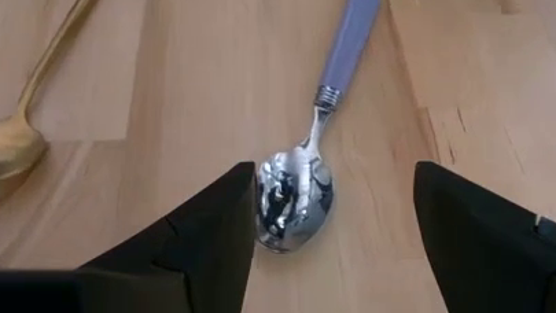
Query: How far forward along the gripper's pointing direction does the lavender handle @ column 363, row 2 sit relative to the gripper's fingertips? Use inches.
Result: 6.3 in
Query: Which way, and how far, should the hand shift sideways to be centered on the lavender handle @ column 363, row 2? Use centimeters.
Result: 2.4 cm to the right
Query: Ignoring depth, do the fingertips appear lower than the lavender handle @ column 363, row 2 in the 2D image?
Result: yes
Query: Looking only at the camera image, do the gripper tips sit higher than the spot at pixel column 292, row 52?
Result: no
